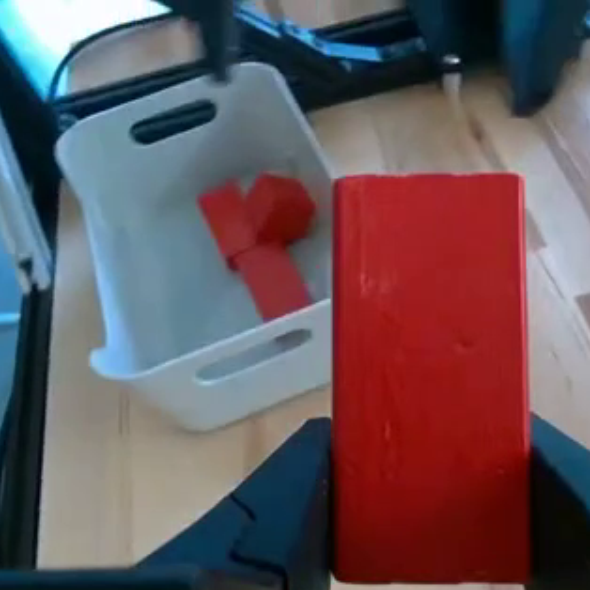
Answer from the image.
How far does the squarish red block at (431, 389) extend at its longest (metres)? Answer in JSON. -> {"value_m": 0.061}
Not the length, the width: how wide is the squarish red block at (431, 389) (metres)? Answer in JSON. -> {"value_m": 0.029}
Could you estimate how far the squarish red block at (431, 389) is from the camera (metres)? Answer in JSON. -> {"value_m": 0.091}
